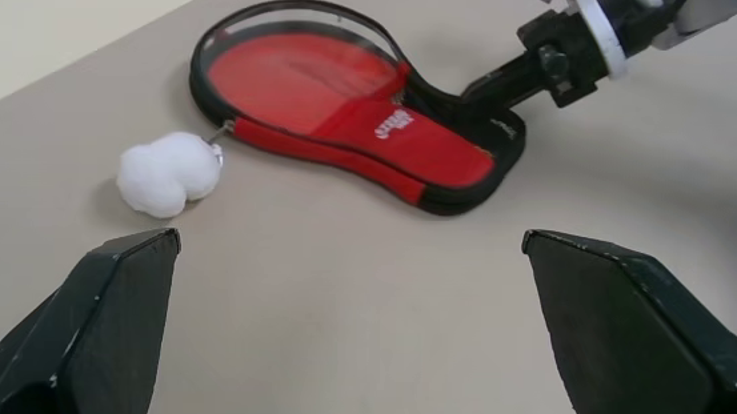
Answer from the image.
What length does the pompom at (169, 172) have? No need to be exact.
Answer:
close to 60 mm
What's the grasp width for the pompom at (169, 172)? No need to be exact.
Answer:
I'd estimate 42 mm.
